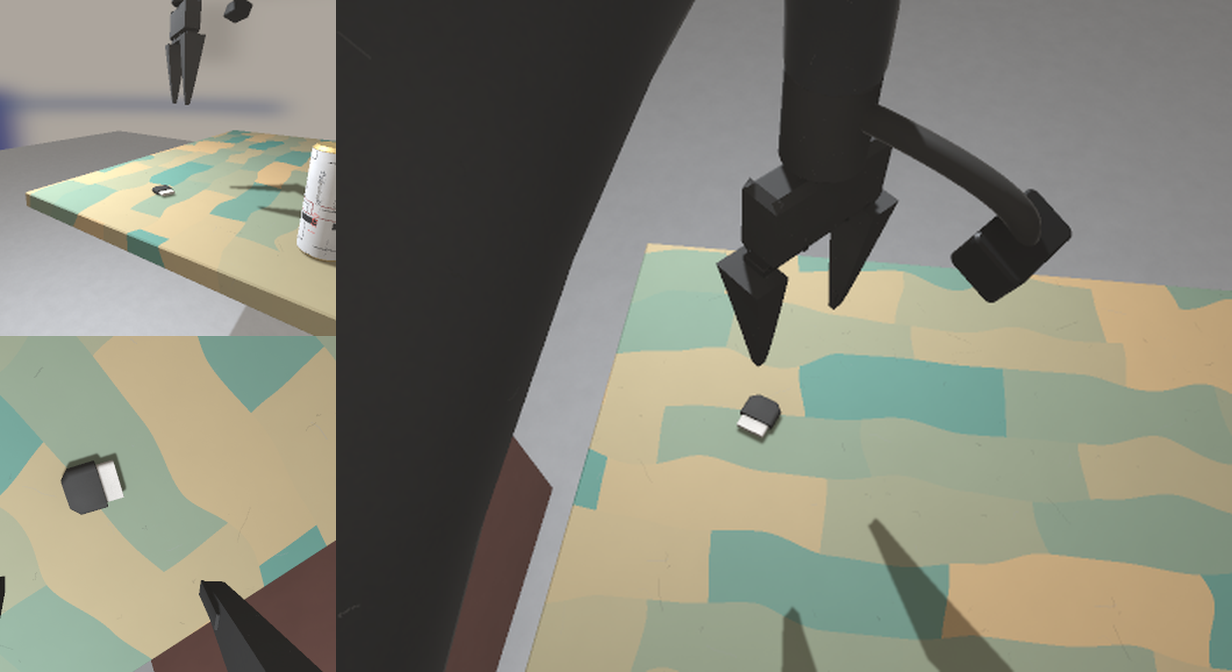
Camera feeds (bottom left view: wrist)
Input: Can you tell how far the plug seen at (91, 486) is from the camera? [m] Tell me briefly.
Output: The plug seen at (91, 486) sits 0.328 m from the camera.
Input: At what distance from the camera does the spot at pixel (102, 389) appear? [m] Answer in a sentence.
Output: Measured from the camera, the spot at pixel (102, 389) is 0.312 m away.
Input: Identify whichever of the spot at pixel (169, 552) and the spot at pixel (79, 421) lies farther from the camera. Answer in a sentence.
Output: Of the spot at pixel (169, 552) and the spot at pixel (79, 421), the one sitting further away is the spot at pixel (169, 552).
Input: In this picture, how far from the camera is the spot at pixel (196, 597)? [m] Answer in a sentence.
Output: The distance between the lens and the spot at pixel (196, 597) is 0.398 m.
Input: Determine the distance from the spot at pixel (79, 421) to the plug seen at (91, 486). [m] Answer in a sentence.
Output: The actual distance between the spot at pixel (79, 421) and the plug seen at (91, 486) is close to 0.043 m.
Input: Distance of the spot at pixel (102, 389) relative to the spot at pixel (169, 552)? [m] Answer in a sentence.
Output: As the crow flies, the spot at pixel (169, 552) to the spot at pixel (102, 389) is 0.130 m.
